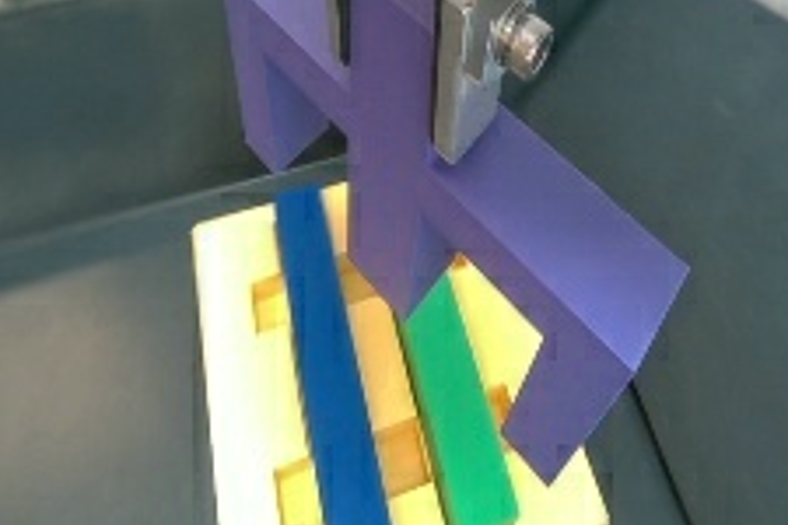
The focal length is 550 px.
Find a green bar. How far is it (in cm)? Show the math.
Location: (474, 484)
Endpoints: (420, 422), (488, 405)
Apparent span = √((488 - 420)² + (422 - 405)²) = 70 px
Real span ≈ 4.2 cm
Depth = focal length × real span / apparent span = 550 × 4.2 / 70 = 33.0 cm
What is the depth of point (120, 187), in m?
0.467
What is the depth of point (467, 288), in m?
0.398
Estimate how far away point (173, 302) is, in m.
0.446
